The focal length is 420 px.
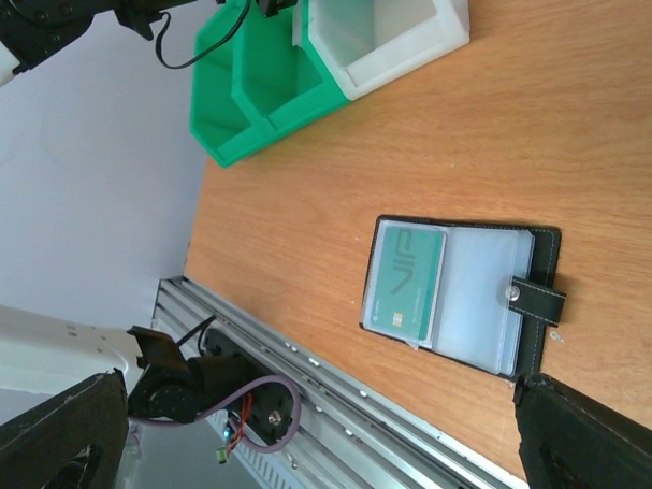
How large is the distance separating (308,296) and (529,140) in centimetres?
25.6

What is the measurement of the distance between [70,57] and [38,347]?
44.7 cm

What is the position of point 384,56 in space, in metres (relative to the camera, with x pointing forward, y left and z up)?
(0.350, -0.048, 0.156)

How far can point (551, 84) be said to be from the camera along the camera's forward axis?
28.8cm

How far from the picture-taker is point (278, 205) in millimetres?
510

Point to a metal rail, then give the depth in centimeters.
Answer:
(331,378), 41.3 centimeters

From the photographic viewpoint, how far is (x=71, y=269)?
64.9 centimetres

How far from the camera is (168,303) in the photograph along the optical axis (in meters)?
0.712

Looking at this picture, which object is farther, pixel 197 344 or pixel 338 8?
pixel 197 344

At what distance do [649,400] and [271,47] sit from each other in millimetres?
467

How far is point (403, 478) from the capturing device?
0.338 meters

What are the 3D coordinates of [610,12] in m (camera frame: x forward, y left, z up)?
(0.266, -0.178, 0.145)

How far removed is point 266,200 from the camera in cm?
52.9

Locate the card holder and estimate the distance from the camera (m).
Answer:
(535, 303), 0.261 m

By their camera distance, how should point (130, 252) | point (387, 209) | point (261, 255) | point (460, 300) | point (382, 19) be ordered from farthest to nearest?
point (130, 252)
point (261, 255)
point (382, 19)
point (387, 209)
point (460, 300)

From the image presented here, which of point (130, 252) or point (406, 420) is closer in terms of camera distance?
point (406, 420)

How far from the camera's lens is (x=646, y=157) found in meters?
0.244

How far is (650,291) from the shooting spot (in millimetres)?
235

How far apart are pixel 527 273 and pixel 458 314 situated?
57mm
